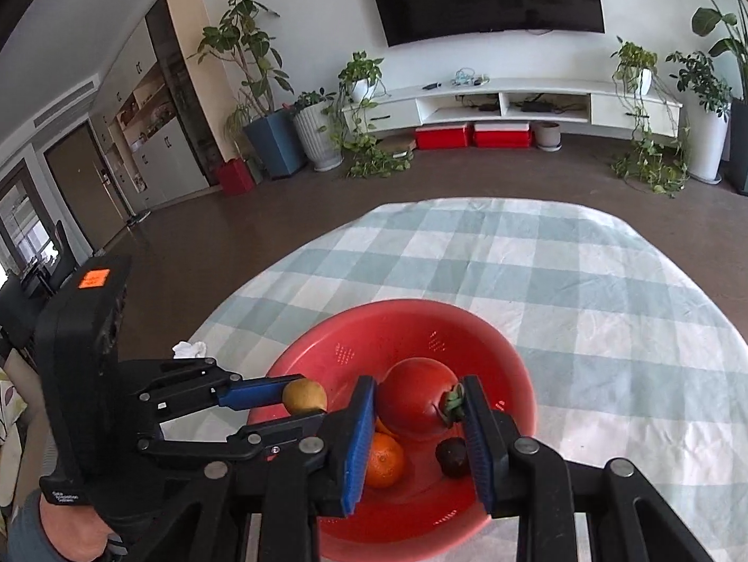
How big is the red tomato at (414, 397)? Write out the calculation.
Physical size ≈ 3.0 cm
Endpoints: (404, 437), (424, 358)
Size in pixels = √((424 - 404)² + (437 - 358)²) = 81 px
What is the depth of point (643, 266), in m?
0.303
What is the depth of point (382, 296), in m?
0.360
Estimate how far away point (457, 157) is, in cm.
181.9
